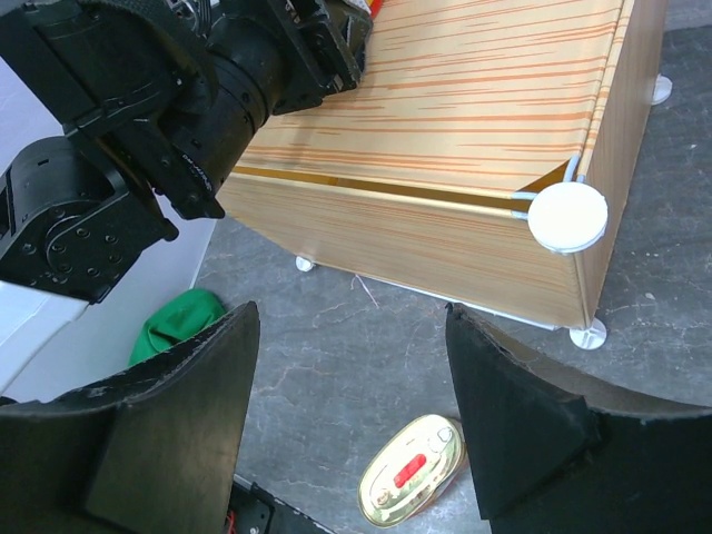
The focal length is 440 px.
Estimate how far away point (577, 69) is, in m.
0.239
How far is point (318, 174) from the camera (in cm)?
30.5
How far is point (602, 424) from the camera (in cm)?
5.8
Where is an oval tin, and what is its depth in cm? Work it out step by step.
Pixel: (421, 461)
Edge pixels: (387, 445), (437, 495)
Apparent size = √((437 - 387)² + (495 - 445)²) = 71 px
Real size ≈ 7.4 cm
Depth = focal length × real size / apparent size = 440 × 7.4 / 71 = 45.9 cm
